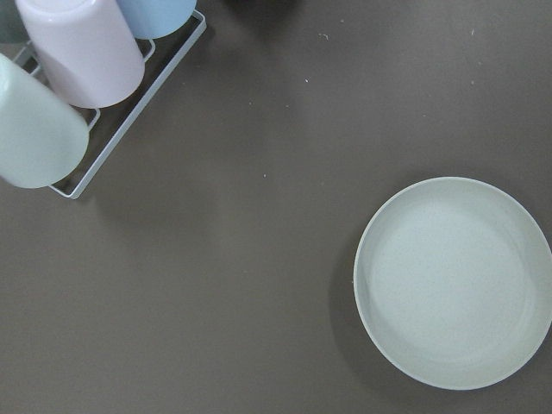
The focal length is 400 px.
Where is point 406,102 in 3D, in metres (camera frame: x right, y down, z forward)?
(0.138, -0.113, 0.424)

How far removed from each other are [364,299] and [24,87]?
32.1cm

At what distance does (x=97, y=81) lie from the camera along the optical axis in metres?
0.292

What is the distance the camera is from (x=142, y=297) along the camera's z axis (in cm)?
38.2

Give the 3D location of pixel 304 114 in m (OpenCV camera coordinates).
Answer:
(0.029, -0.098, 0.414)

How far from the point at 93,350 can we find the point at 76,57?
10.17 inches

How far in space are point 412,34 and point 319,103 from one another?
0.131 meters

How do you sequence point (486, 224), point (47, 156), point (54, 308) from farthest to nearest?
point (486, 224) → point (54, 308) → point (47, 156)

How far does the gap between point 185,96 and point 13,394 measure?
324 mm

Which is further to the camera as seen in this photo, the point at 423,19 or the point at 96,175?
the point at 423,19

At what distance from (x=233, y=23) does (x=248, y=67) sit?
0.050m

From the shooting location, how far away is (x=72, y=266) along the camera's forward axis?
38.0 cm

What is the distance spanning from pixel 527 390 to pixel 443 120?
28.9cm

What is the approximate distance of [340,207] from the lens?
0.407m

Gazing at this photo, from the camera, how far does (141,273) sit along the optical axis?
0.384m

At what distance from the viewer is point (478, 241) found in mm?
413

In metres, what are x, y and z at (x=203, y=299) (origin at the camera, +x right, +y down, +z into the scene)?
(-0.070, 0.087, 0.385)

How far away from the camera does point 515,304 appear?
408mm

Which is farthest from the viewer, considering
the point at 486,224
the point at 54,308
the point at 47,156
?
the point at 486,224

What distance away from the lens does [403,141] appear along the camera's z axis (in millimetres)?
420

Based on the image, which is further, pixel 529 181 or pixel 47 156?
pixel 529 181

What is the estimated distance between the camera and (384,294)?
0.399m

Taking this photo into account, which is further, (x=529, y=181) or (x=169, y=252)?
(x=529, y=181)
